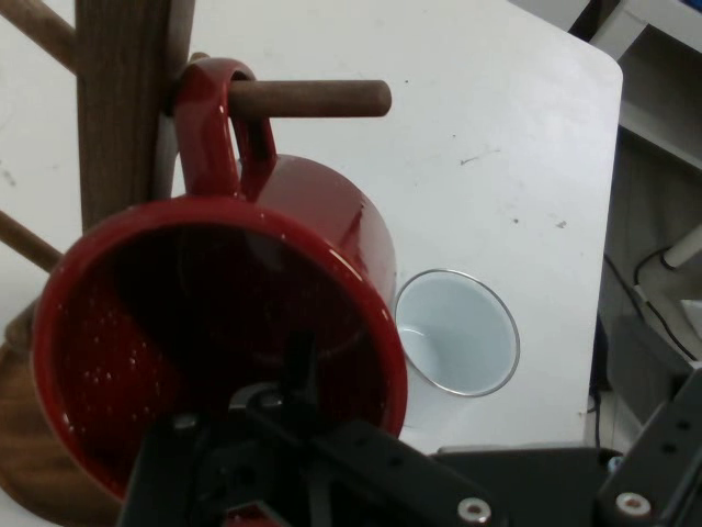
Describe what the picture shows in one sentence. A black gripper is at a glossy red mug hanging by its handle from a wooden rack, with a white cup standing beside it on a white table.
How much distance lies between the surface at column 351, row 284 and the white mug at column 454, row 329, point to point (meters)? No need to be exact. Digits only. 0.32
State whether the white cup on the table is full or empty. Empty
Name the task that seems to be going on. Handling a mug on a mug rack
